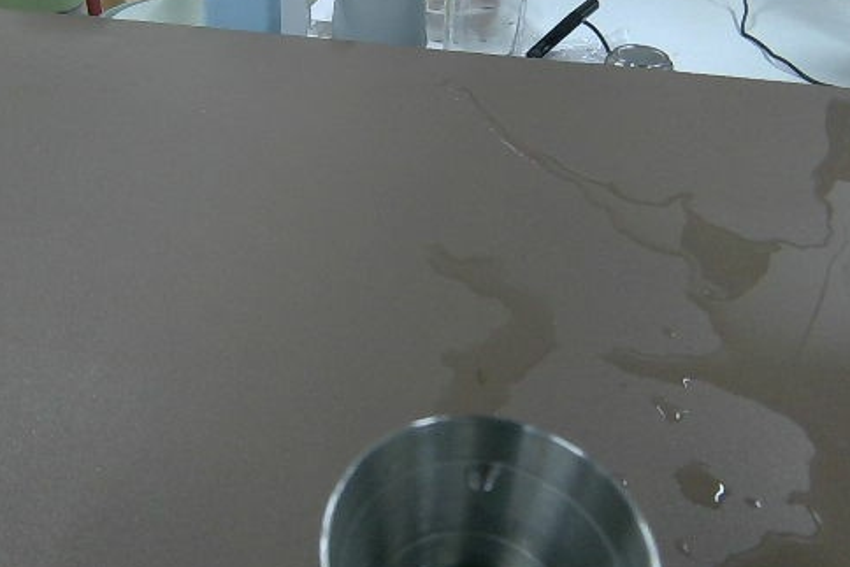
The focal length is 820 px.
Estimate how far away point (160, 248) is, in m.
0.358
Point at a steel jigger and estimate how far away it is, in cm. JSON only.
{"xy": [492, 523], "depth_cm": 13.8}
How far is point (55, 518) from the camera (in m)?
0.244
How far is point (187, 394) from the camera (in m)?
0.288
